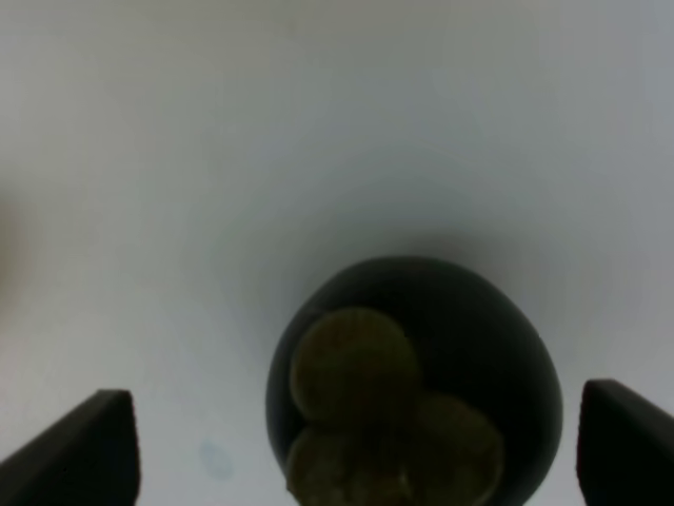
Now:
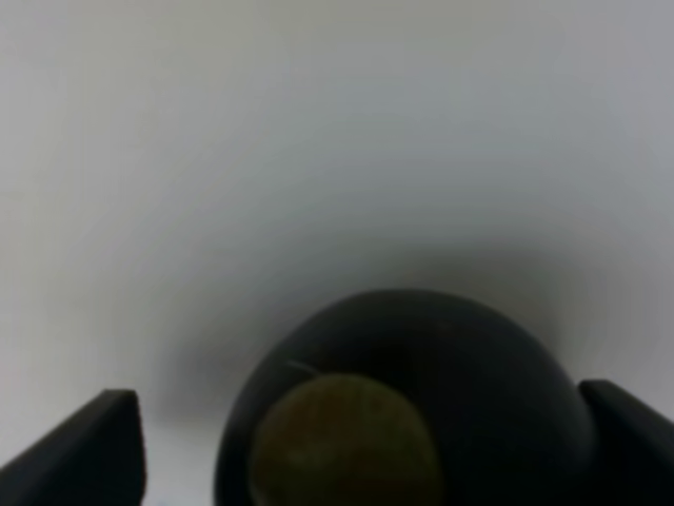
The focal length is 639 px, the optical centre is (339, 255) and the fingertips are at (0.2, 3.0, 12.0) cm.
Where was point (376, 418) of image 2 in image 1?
[368, 330]
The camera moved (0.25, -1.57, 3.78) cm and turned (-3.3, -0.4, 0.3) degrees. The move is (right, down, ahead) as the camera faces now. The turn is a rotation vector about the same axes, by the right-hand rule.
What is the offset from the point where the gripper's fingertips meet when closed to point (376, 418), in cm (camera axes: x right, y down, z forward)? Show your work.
Match in image 1: (368, 330)
Lens distortion: small
With the camera's turn undone = (368, 330) rotated by (3.3, 0.4, -0.3) degrees = (373, 293)
Shift in y = 293 - 418 = -125 px
Pixels from centre = 293 - 255 = 38 px
Depth = (focal length * move down - pixels from centre * move ahead) / shift = (639 * (-1.57) - 38 * 3.78) / (-125) = (-1003.23 - 143.64) / (-125) = -1146.87 / (-125) = 9.2 cm
Right of the camera = (x - centre x) * depth / focal length = (376 - 339) * 9.2 / 639 = 0.5 cm
Down from the camera = (y - centre y) * depth / focal length = (418 - 255) * 9.2 / 639 = 2.3 cm
From the fingertips = (right, down, depth) - fingertips = (0.5, 2.3, 9.2) - (0.2, 3.0, 12.0) = (0.3, -0.7, -2.8) cm
Is that point where the fingertips would close? maybe
